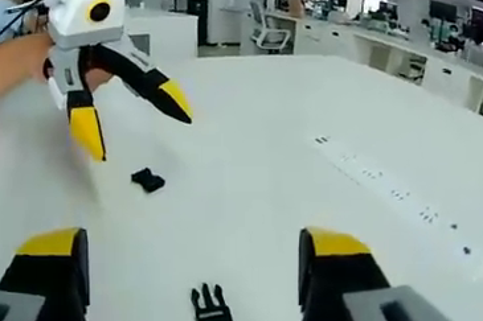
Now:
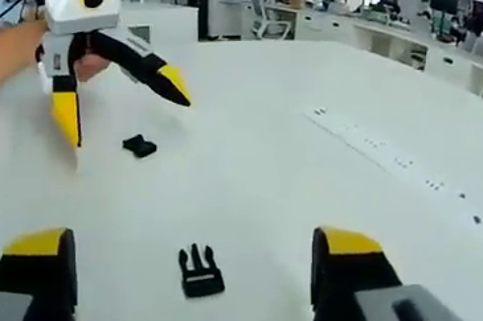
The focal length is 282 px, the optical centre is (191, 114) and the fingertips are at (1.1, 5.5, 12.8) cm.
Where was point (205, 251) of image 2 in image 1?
[215, 289]
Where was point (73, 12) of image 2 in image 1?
[79, 26]
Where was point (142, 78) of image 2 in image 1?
[143, 93]
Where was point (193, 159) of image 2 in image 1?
[197, 188]
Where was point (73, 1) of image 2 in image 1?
[79, 15]
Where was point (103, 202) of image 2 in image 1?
[115, 236]
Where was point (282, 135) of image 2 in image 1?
[283, 165]
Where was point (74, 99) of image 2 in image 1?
[93, 114]
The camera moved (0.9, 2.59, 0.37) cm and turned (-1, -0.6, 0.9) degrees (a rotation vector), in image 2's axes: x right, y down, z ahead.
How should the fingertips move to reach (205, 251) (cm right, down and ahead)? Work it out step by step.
In image 1: (215, 289)
Lens distortion: too large to triangulate
Estimated depth ~ 14.4 cm
Right of the camera ~ 0.8 cm
Down from the camera ~ 7.6 cm
From the fingertips = (right, down, depth) - fingertips = (0.8, 7.6, 14.4) - (1.1, 5.5, 12.8) = (-0.3, 2.1, 1.6) cm
If I closed now, would that point be between the fingertips? no
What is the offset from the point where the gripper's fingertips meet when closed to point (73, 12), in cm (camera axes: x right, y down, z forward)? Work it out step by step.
In image 1: (79, 26)
Lens distortion: too large to triangulate
Estimated depth ~ 22.9 cm
Right of the camera ~ -10.8 cm
Down from the camera ~ -9.3 cm
From the fingertips = (right, down, depth) - fingertips = (-10.8, -9.3, 22.9) - (1.1, 5.5, 12.8) = (-11.9, -14.8, 10.1) cm
If I closed now, would that point be between the fingertips? no
